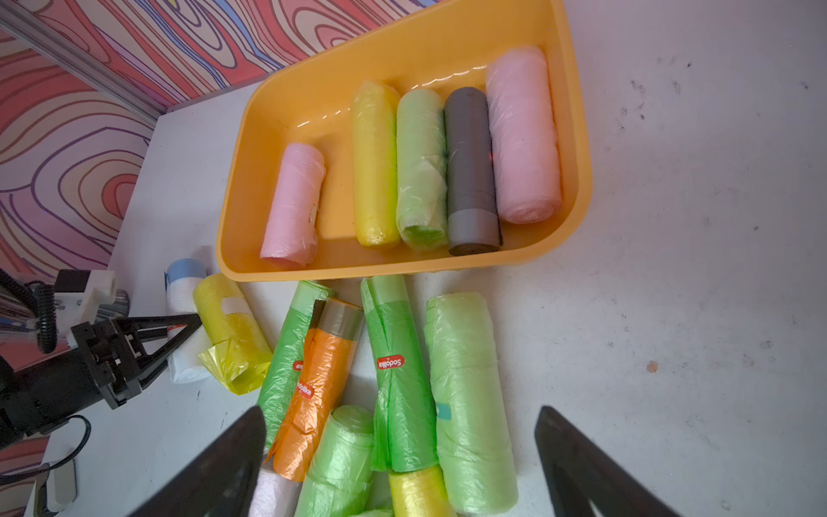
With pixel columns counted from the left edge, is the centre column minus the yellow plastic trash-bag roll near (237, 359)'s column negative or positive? positive
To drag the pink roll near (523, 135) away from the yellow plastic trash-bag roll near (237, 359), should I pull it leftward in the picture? no
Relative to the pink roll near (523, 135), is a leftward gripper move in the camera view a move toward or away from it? away from
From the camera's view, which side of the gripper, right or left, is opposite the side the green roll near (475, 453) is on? left
